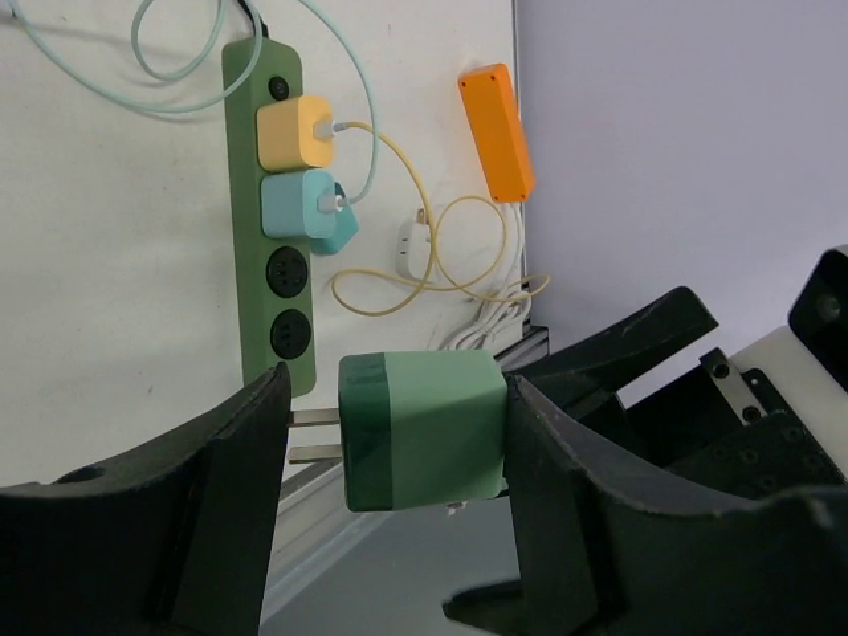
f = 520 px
[request] Please identify whether the yellow plug located at <293, 145> or the teal plug located at <422, 416> is farther from the gripper's fingertips.
a. the yellow plug
b. the teal plug
[reply] a.
[request] To end up at the teal plug located at <422, 416>, should the green power strip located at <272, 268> be nudged left or right?
a. right
b. left
[reply] a.
[request] depth check: moving the teal plug located at <422, 416> to the green power strip, does it go closer to the camera or farther from it?
a. farther
b. closer
[reply] a.
[request] To land on the yellow plug located at <293, 145>, should the green power strip move up or down on screen?
a. down
b. up
[reply] b.
